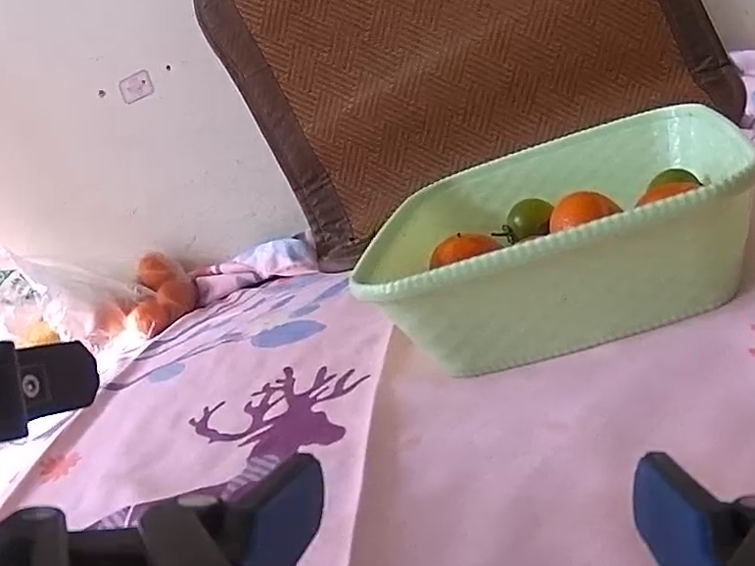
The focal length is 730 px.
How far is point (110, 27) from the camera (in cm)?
57.9
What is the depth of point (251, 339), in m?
0.456
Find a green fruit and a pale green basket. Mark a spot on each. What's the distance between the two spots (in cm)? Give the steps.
Green fruit: pixel (527, 207), depth ≈ 38.4 cm
Pale green basket: pixel (657, 264), depth ≈ 25.2 cm
Gap in the image plane ≈ 5.1 cm
Depth gap = 38.4 - 25.2 = 13.2 cm
Straight-line distance = √(gap in the image plane² + depth gap²) = √(5.1² + 13.2²) = 14.2 cm
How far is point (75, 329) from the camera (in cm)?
56.0
